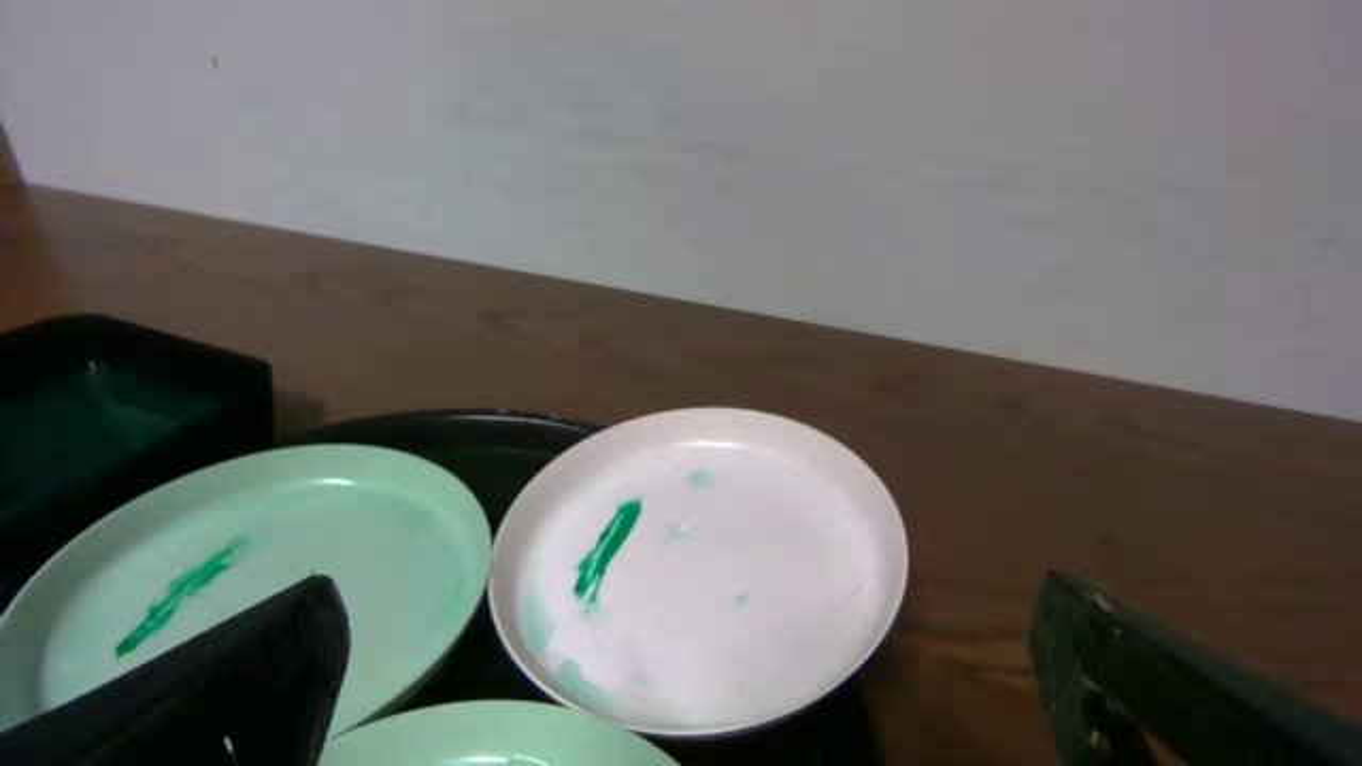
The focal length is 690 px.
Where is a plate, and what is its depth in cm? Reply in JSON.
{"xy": [703, 545], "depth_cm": 33.2}
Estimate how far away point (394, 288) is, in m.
0.629
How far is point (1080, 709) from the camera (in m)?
0.084
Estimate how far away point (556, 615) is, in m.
0.304
